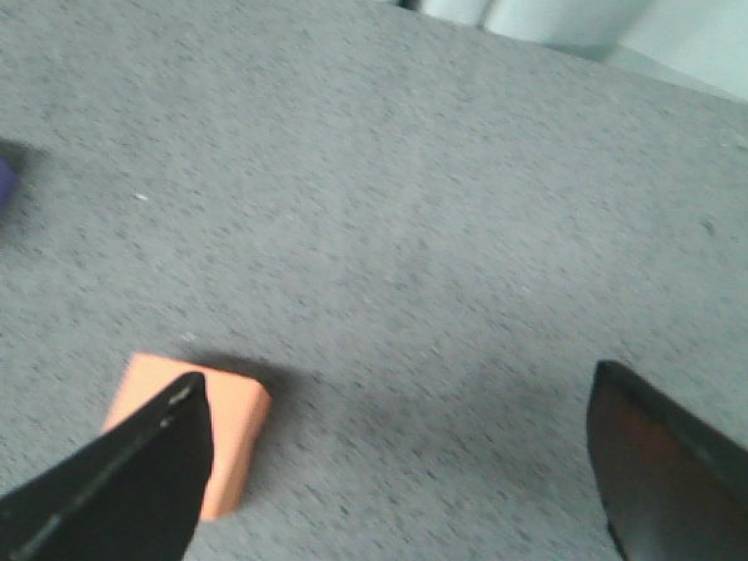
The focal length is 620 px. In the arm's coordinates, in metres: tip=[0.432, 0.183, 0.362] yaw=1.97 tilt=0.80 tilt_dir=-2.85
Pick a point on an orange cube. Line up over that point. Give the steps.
Orange cube: pixel (239, 400)
Where the gripper would land: (366, 493)
Error right in the picture: about -0.060 m
Error up in the picture: about 0.037 m
Picture right, in the arm's axes = (cos(yaw), sin(yaw)) = (cos(1.97), sin(1.97)) = (-0.389, 0.921)
Picture up, in the arm's axes = (-sin(yaw), cos(yaw)) = (-0.921, -0.389)
Move = error right * picture right + error up * picture up = -0.060 * (-0.389, 0.921) + 0.037 * (-0.921, -0.389) = (-0.011, -0.070) m
New position = tip + move = (0.432, 0.183) + (-0.011, -0.070) = (0.421, 0.113) m
Distance to move = sqrt((-0.011)^2 + (-0.070)^2) = 0.071 m
Lined up before the move (within 0.02 m)? 0.071 >= 0.02, so no
